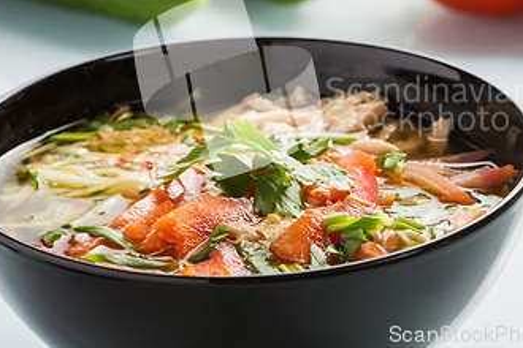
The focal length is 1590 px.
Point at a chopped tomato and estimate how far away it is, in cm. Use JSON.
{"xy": [195, 223], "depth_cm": 36.7}
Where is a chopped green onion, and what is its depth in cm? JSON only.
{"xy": [129, 261], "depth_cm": 35.8}
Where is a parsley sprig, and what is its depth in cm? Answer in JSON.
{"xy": [265, 166], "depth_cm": 37.9}
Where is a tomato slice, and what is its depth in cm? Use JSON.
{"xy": [314, 217], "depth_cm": 36.4}
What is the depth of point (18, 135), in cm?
42.0
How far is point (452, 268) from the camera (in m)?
0.34
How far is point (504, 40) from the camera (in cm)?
66.8
